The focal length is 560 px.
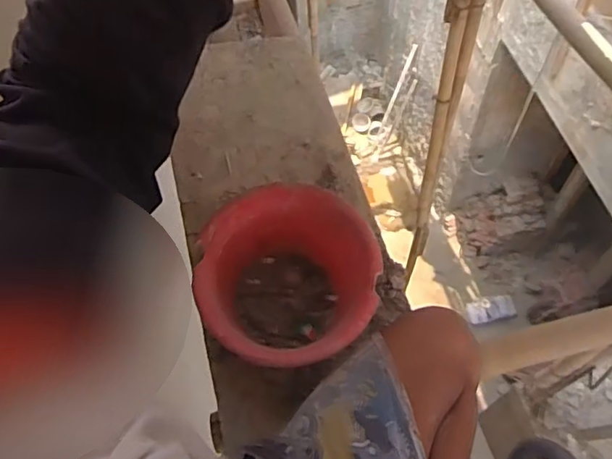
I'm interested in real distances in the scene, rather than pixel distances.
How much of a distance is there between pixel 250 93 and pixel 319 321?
1.810 feet

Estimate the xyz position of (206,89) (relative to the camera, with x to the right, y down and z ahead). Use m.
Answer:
(-0.209, -0.296, 1.175)

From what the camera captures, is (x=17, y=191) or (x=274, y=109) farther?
(x=274, y=109)

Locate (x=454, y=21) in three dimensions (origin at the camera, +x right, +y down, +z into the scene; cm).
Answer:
(58.5, -82.0, 219.4)

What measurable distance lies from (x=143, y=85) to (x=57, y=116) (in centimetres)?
4.9

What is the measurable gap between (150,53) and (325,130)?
0.89m

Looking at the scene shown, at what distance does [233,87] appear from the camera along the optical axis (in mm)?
1188

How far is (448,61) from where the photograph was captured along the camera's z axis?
2426 mm

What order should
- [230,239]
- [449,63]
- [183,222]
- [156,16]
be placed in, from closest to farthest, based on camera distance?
[156,16] → [230,239] → [183,222] → [449,63]

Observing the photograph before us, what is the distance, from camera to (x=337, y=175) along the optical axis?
1.07 metres

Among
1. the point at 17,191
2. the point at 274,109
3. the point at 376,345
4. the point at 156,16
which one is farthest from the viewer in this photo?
the point at 274,109

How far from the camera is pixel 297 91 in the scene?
1.19 m

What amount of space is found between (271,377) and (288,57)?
693 mm

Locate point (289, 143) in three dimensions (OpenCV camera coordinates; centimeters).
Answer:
(-3.3, -17.0, 110.1)

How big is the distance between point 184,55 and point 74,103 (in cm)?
6.3

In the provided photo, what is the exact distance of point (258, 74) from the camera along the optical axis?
120.0 centimetres

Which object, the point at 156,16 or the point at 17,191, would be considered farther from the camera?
the point at 17,191

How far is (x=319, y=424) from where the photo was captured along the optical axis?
0.68 meters

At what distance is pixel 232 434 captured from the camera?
796 millimetres

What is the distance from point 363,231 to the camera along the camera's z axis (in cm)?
77.3

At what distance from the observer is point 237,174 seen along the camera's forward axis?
1075 mm

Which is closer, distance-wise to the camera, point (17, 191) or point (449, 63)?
point (17, 191)

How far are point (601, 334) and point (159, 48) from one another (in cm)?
96.3
